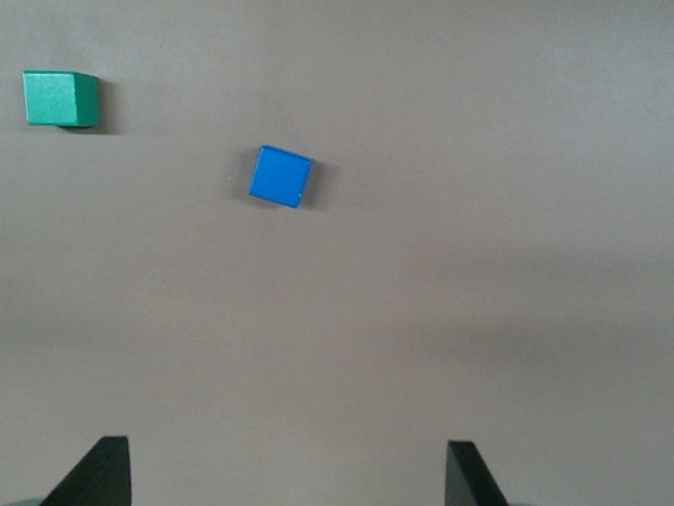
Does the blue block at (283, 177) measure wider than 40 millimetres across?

Yes

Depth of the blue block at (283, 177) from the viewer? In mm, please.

~526 millimetres

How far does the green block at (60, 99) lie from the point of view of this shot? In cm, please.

~50.0 centimetres

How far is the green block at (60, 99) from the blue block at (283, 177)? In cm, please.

~21.9 centimetres

